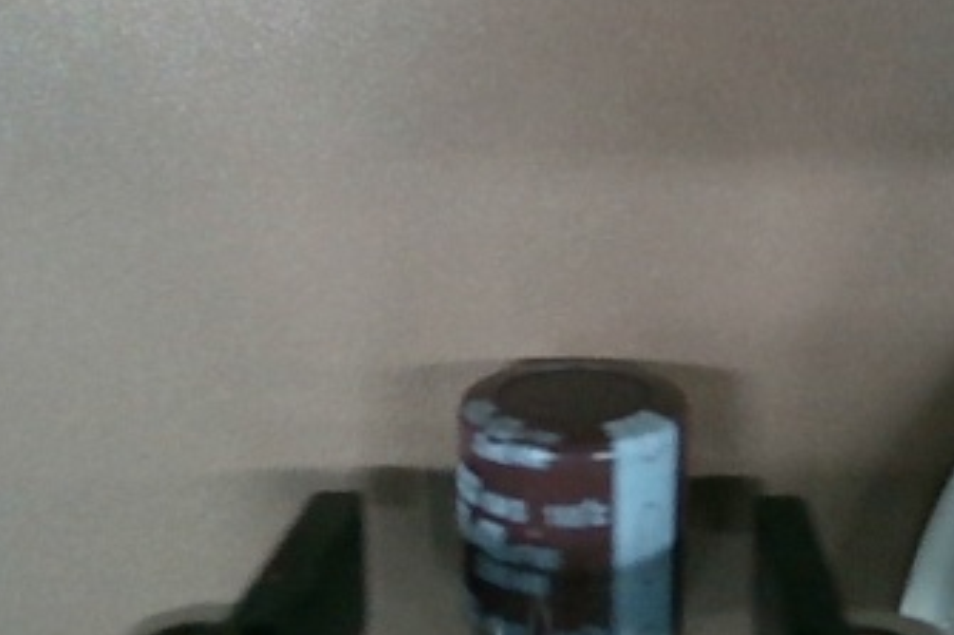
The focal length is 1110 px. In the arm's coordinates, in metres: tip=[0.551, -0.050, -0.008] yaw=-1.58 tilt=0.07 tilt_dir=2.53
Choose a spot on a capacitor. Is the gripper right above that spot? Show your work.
Capacitor: pixel (573, 602)
Spot straight below the gripper: (554, 589)
Offset right in the image ≈ 0.006 m
Offset up in the image ≈ 0.017 m
Image right, in the arm's axes = (cos(yaw), sin(yaw)) = (cos(-1.58), sin(-1.58)) = (-0.009, -1.000)
Image up, in the arm's axes = (-sin(yaw), cos(yaw)) = (1.000, -0.009)
Move = offset right * image right + offset up * image up = 0.006 * (-0.009, -1.000) + 0.017 * (1.000, -0.009) = (0.017, -0.006) m
Goal = tip + move = (0.551, -0.050) + (0.017, -0.006) = (0.568, -0.056) m
Distance to move = sqrt(0.017^2 + (-0.006)^2) = 0.018 m
Lined up (within 0.02 m)? 0.018 < 0.02, so yes
